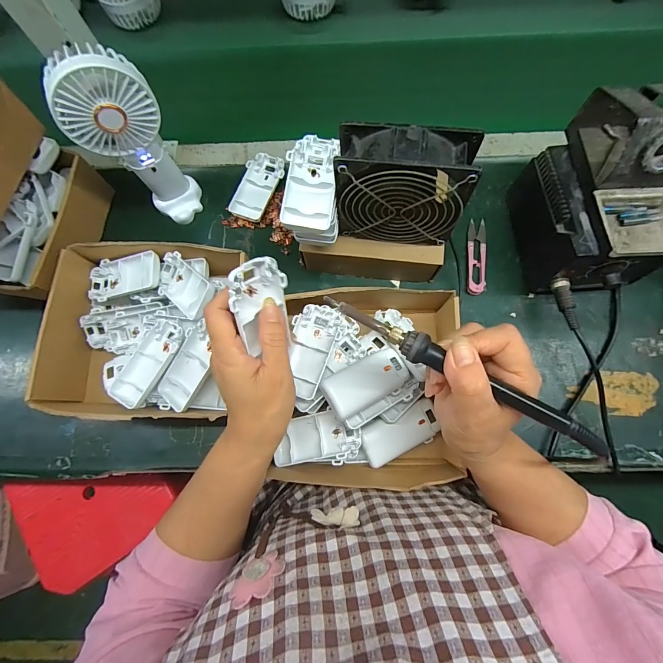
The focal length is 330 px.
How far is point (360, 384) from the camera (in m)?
0.330
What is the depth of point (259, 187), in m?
0.439
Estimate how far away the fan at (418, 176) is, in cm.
32.2
